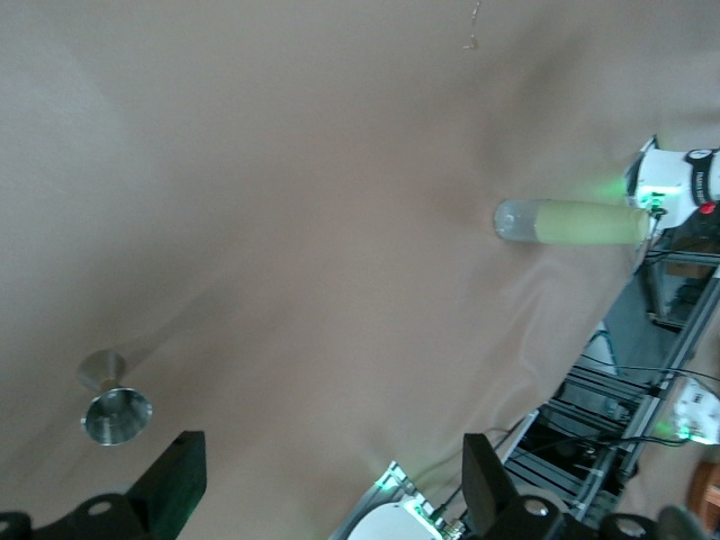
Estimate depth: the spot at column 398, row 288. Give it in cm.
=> 65.8cm
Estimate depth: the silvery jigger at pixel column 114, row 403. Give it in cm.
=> 36.1cm
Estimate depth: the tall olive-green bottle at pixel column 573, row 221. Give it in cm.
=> 65.1cm
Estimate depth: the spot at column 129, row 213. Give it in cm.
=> 43.2cm
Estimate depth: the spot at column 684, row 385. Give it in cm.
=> 146.1cm
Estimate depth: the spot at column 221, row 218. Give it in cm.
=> 48.7cm
